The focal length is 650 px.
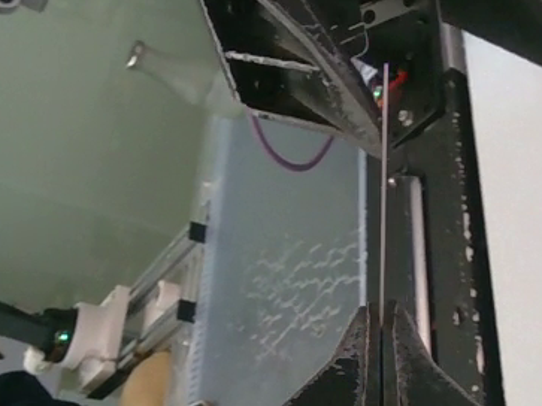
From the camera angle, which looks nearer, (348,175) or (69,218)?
(348,175)

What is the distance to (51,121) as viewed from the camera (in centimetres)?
186.2

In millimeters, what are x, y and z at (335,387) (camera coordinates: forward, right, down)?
(94, 10, 27)

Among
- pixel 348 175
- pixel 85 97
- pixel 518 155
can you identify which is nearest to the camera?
pixel 518 155

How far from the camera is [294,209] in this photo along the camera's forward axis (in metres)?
0.707

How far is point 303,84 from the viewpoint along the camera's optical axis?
0.239 m

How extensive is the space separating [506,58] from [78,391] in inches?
37.66

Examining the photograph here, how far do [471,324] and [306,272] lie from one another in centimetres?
24.5

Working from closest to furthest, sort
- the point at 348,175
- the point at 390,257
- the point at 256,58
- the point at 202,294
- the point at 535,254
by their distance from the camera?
1. the point at 256,58
2. the point at 535,254
3. the point at 390,257
4. the point at 348,175
5. the point at 202,294

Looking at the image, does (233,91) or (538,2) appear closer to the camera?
(538,2)

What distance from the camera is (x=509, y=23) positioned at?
0.744 ft

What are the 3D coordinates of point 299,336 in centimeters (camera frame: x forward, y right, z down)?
(60.2, 2.7, 12.5)

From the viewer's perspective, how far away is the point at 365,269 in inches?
21.13

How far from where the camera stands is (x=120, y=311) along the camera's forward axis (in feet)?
3.680

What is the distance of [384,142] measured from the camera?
0.204 meters

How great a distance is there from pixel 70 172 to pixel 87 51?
368 mm

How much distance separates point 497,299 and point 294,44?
241 millimetres

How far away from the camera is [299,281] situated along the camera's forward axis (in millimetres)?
640

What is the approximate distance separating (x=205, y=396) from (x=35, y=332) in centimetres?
42.5

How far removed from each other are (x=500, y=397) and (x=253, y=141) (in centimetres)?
59.7

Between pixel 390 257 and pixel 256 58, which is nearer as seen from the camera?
pixel 256 58

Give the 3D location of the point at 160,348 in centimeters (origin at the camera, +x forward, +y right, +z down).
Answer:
(94.9, -15.4, 20.9)

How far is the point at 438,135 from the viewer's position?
0.511 metres
